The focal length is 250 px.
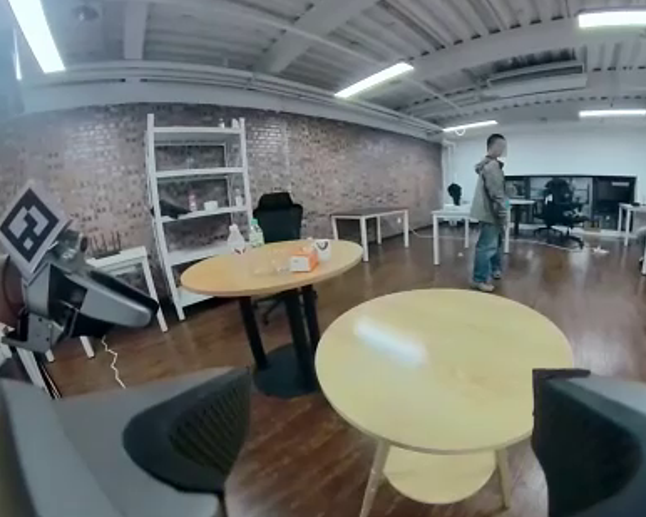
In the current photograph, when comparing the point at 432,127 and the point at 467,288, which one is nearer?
the point at 467,288

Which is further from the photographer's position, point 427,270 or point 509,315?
point 427,270

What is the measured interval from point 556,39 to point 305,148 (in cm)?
362.5

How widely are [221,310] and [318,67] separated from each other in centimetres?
344.5

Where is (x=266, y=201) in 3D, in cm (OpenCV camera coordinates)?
(-57.2, -56.3, 255.8)

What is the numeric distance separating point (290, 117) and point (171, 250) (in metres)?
2.452

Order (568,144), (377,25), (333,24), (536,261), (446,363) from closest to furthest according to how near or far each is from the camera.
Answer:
(446,363) → (333,24) → (377,25) → (536,261) → (568,144)

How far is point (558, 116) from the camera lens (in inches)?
130.33

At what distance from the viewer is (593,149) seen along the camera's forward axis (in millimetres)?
2976

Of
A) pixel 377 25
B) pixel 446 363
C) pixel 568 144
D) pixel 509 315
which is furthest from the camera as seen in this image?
pixel 568 144

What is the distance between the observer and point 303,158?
383.9cm

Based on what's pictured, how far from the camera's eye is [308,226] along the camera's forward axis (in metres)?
4.100

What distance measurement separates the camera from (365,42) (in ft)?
8.260

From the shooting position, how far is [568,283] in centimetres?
190.9

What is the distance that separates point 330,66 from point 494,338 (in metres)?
3.991

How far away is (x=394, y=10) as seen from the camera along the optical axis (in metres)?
1.850

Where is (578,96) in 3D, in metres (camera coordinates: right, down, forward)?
(4.609, -3.132, 2.668)

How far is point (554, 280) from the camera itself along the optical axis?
205.6 cm

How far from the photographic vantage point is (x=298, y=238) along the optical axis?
8.578 feet

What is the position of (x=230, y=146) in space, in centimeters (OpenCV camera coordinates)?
(-124.8, -142.0, 315.6)

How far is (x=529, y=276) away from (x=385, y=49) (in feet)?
11.230

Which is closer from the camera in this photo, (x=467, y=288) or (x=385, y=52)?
(x=467, y=288)

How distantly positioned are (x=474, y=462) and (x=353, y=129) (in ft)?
15.736
